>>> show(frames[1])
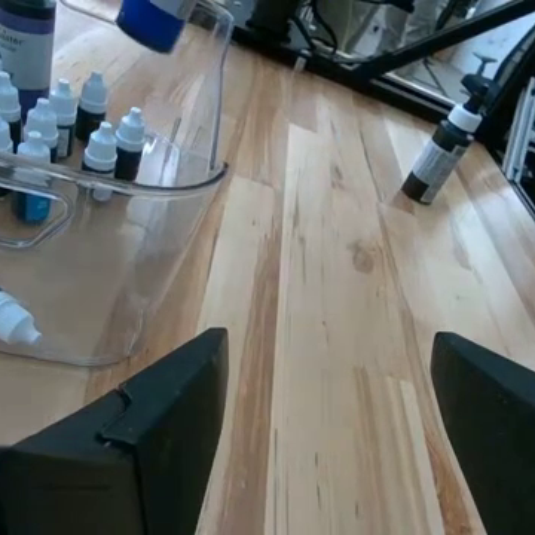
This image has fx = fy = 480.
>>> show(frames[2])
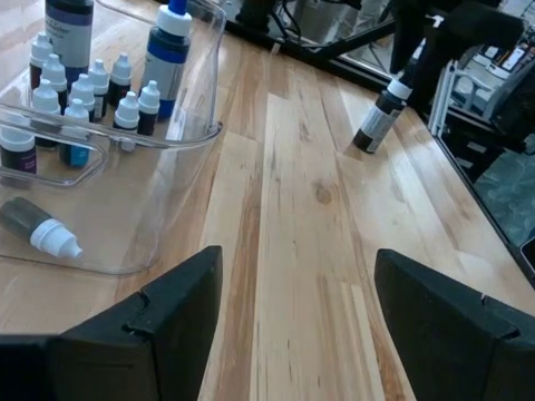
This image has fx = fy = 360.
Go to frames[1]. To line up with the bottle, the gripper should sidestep right.
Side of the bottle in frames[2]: left.
